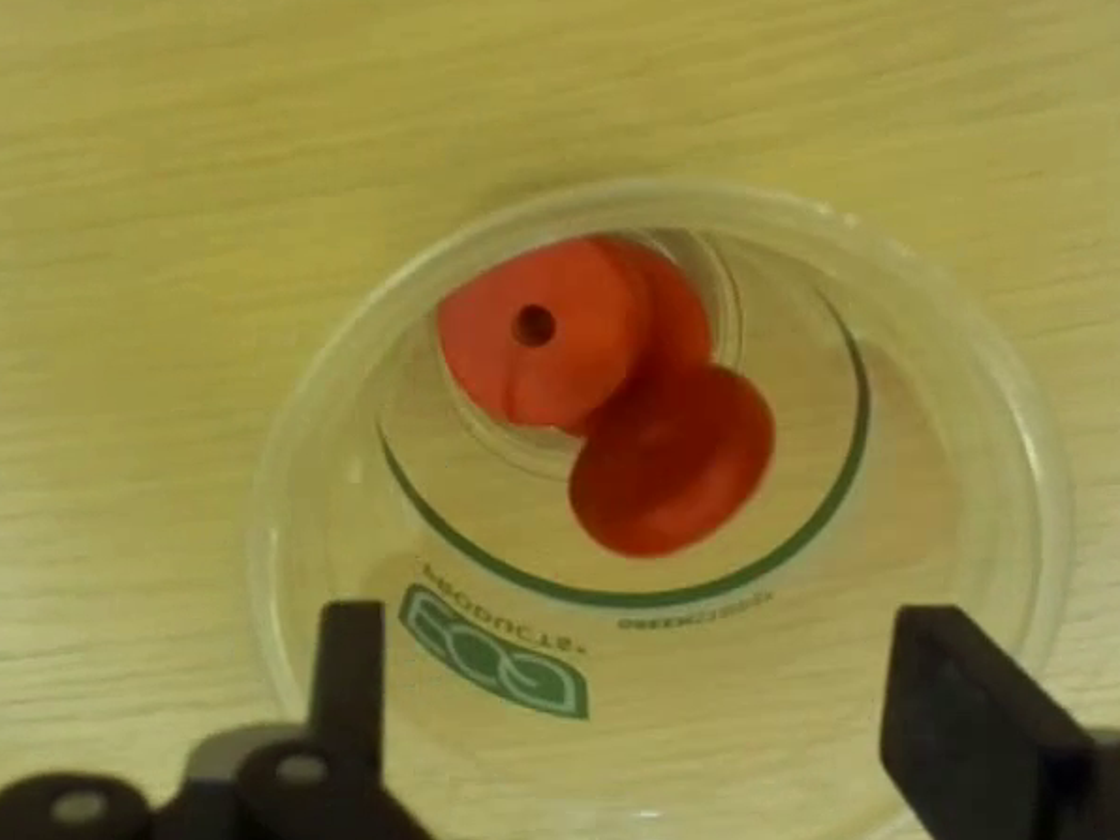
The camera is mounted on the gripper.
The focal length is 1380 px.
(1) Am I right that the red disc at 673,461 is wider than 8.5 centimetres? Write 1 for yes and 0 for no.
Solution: 0
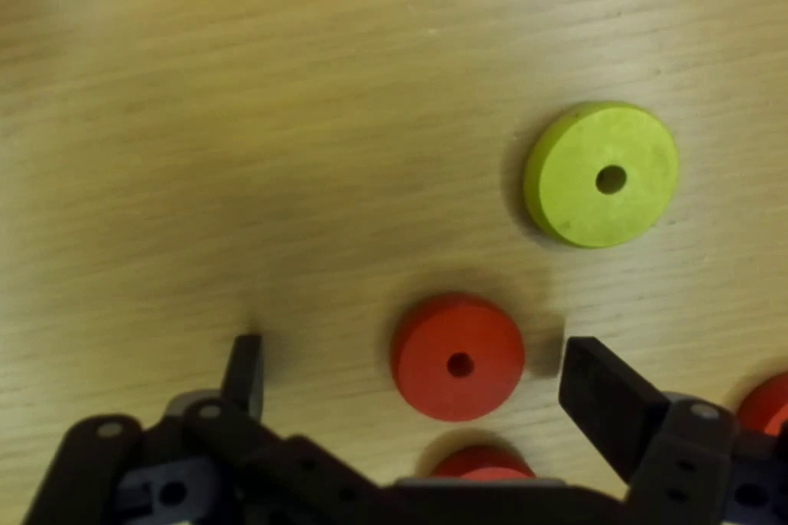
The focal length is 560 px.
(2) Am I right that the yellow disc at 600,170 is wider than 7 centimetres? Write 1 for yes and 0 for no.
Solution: 0
